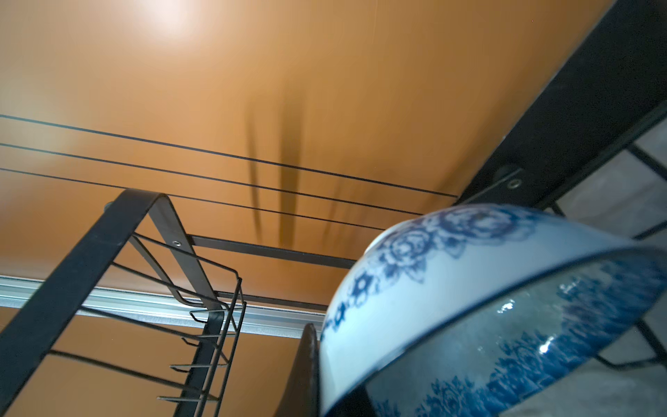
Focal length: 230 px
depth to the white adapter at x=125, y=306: no white adapter in view
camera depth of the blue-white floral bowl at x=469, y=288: 5.2 cm
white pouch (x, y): not in frame
